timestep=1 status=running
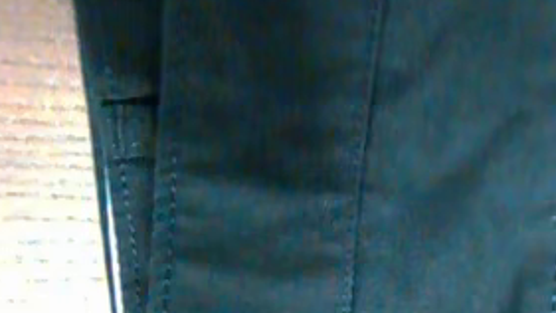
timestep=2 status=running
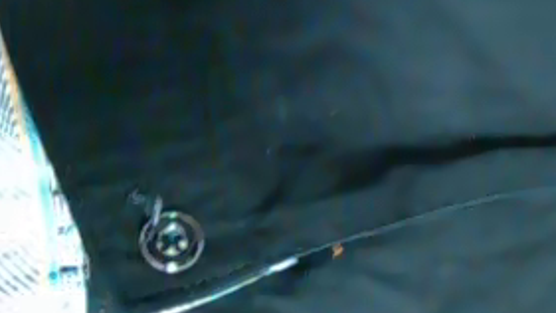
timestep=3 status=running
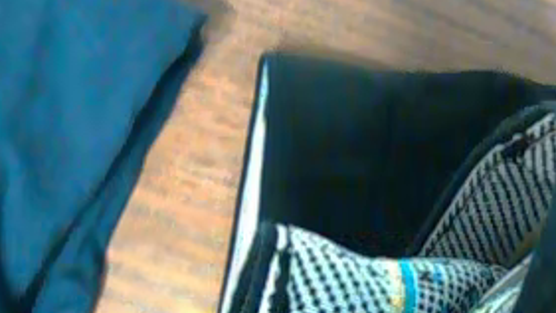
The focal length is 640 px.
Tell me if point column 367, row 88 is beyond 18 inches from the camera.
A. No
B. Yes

A

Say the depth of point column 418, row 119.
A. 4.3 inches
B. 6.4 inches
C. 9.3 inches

C

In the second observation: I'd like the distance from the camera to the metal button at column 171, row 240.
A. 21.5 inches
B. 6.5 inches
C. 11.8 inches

B

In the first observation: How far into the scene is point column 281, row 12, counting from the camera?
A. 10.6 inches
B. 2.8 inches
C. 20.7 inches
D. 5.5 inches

D

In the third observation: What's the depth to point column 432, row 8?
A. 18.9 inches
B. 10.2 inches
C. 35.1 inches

B

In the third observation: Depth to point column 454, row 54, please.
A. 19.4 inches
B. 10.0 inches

B

